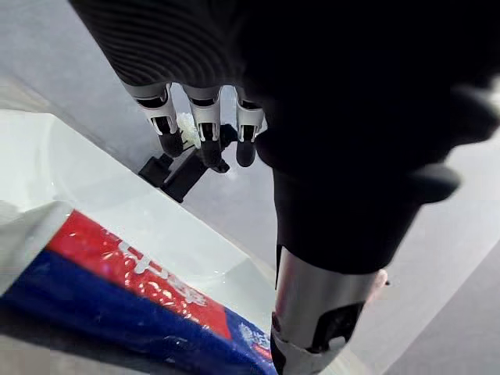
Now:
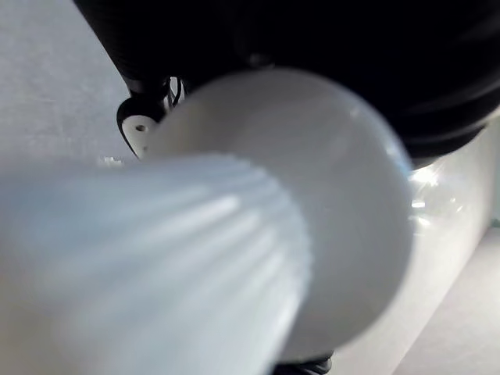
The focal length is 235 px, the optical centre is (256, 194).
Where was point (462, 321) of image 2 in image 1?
out of view
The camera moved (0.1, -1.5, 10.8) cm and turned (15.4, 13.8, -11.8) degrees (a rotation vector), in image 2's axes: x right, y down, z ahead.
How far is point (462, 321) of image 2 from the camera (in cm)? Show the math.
In image 1: out of view, so can't triangulate
Depth: about 98.6 cm
